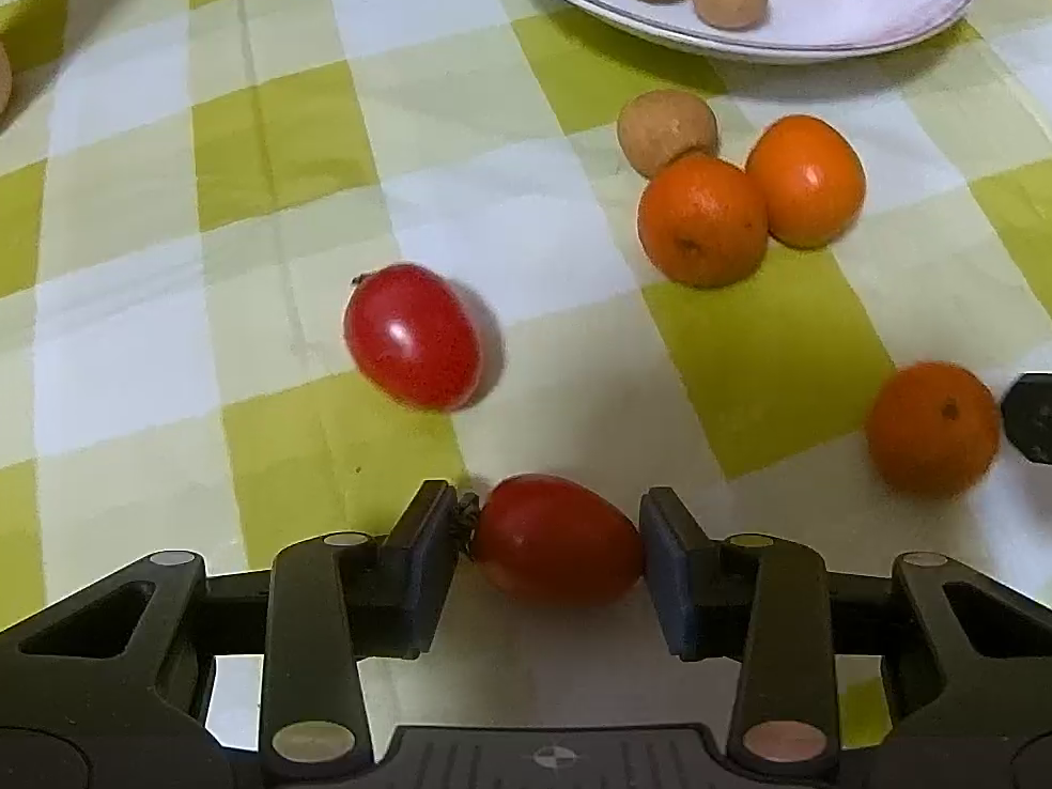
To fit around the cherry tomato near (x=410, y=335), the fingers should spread 28 mm.
